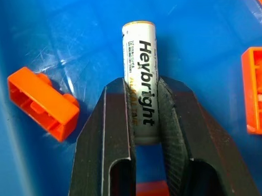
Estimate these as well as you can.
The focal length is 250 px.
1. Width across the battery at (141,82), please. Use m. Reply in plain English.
The battery at (141,82) has a width of 0.012 m.
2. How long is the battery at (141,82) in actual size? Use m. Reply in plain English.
Along its longest axis, the battery at (141,82) measures 0.047 m.
